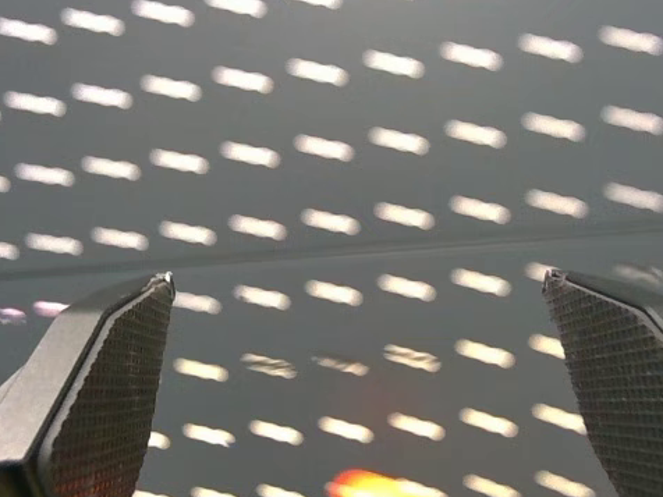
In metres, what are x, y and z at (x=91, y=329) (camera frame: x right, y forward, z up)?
(-0.032, 0.072, -0.011)

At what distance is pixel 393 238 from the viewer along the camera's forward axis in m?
0.187

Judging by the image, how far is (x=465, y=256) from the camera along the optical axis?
186mm

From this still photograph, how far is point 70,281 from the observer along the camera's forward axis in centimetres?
19.4

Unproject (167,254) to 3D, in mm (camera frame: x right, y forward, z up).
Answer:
(-58, 192, -2)

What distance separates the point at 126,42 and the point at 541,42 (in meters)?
0.138

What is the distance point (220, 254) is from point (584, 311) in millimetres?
128

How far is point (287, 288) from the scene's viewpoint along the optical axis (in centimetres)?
19.0

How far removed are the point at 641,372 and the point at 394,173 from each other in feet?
0.392

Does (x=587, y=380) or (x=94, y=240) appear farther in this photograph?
(x=94, y=240)

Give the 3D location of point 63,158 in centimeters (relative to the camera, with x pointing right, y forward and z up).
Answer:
(-9.4, 19.0, 3.2)

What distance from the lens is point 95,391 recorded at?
0.223 ft

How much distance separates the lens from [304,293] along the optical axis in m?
0.190

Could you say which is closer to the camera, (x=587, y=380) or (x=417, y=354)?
(x=587, y=380)

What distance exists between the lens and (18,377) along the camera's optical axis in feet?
0.215

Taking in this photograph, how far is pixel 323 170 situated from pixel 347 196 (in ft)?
0.040

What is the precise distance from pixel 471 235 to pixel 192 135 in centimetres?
10.0

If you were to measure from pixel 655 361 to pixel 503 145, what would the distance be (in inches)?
4.76

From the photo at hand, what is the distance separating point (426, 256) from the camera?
0.612 feet

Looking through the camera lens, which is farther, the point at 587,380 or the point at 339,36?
the point at 339,36

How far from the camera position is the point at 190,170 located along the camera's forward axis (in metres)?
0.188
